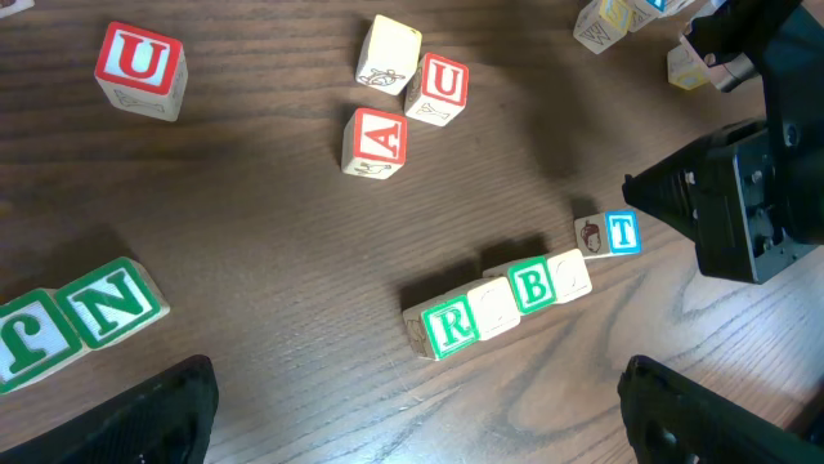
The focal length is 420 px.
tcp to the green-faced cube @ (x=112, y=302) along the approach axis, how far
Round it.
Estimated 3 in.
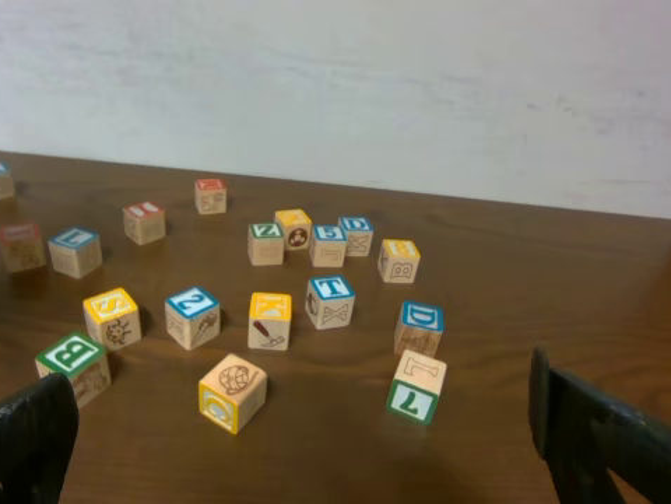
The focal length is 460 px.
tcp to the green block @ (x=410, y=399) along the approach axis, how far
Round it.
Estimated 6 in.
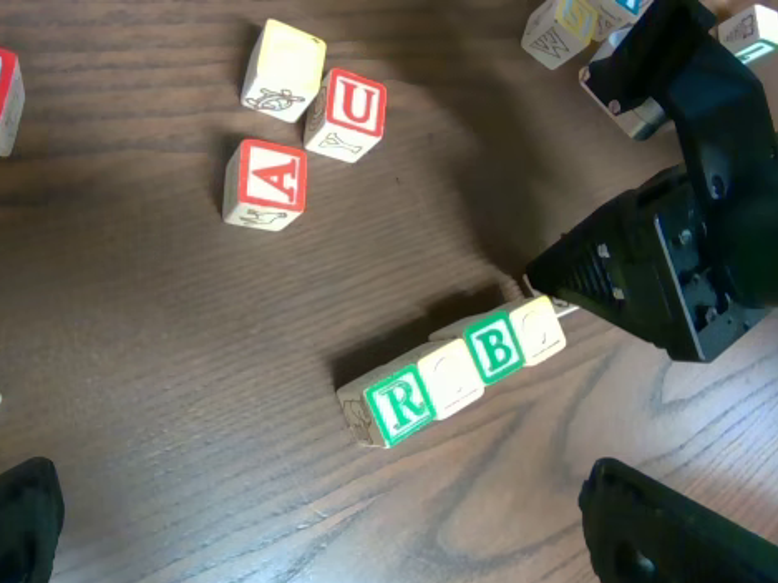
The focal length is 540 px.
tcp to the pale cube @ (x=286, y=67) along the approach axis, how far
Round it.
Estimated 8 in.
